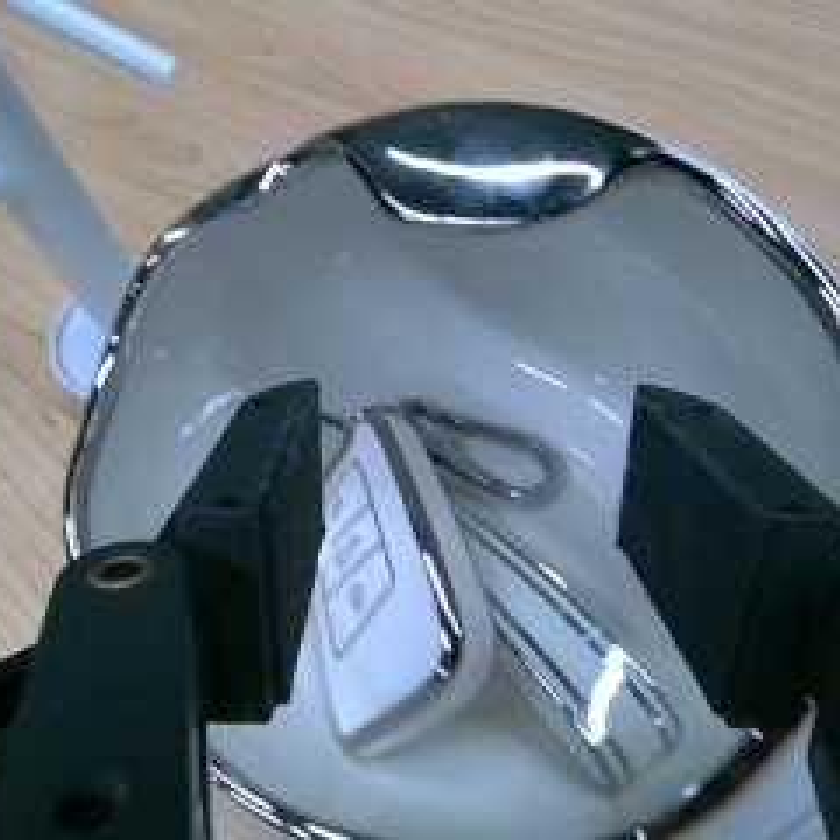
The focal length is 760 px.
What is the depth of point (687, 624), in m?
0.086
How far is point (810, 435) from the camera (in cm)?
12.0
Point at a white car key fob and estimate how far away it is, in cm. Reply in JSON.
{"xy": [400, 610], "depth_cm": 14.8}
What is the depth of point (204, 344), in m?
0.155
